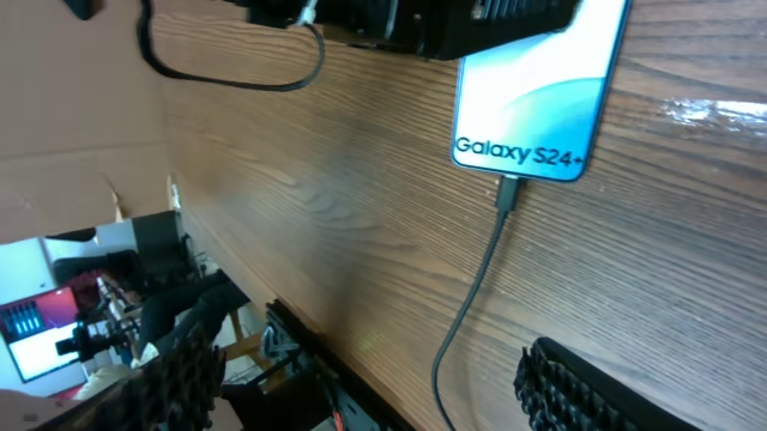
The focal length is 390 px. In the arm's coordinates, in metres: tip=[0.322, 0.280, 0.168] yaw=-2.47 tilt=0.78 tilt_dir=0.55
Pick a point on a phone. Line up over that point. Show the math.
Phone: pixel (533, 83)
Going straight down, the gripper lands at: (608, 200)
Offset right in the picture: about -0.048 m
Offset up in the picture: about 0.061 m
Picture right, in the arm's axes = (cos(yaw), sin(yaw)) = (cos(-2.47), sin(-2.47)) = (-0.783, -0.622)
Picture up, in the arm's axes = (-sin(yaw), cos(yaw)) = (0.622, -0.783)
Move = offset right * picture right + offset up * picture up = -0.048 * (-0.783, -0.622) + 0.061 * (0.622, -0.783) = (0.076, -0.018) m
Goal = tip + move = (0.322, 0.280) + (0.076, -0.018) = (0.398, 0.262) m
Length of the move = sqrt(0.076^2 + (-0.018)^2) = 0.078 m
Lined up before the move (within 0.02 m)? 0.078 >= 0.02, so no
